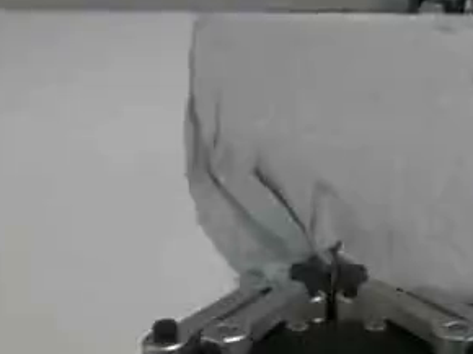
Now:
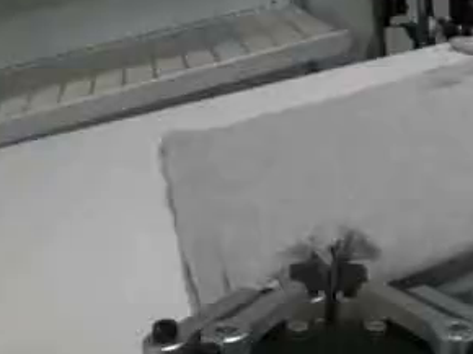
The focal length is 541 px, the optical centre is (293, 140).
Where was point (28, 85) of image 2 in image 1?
out of view
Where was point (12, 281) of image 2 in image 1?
[30, 111]
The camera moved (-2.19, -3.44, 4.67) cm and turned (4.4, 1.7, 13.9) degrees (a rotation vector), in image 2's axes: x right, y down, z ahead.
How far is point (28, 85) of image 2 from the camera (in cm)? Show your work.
Match in image 1: out of view, so can't triangulate
Depth ≈ 105.6 cm
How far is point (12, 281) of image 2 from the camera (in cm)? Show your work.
Match in image 1: (30, 111)
Lens distortion: small
Corrected for the turn = (30, 111) rotated by (-4.4, -1.7, -13.9) degrees = (15, 219)
Parallax in y = 219 - 281 = -62 px
Pixels from centre = 219 - 140 = 79 px
Depth = (focal length × move down - pixels from centre × move ahead) / parallax = (541 × (-3.44) - 79 × 4.67) / (-62) = (-1861.04 - 368.93) / (-62) = -2229.97 / (-62) = 36.0 cm
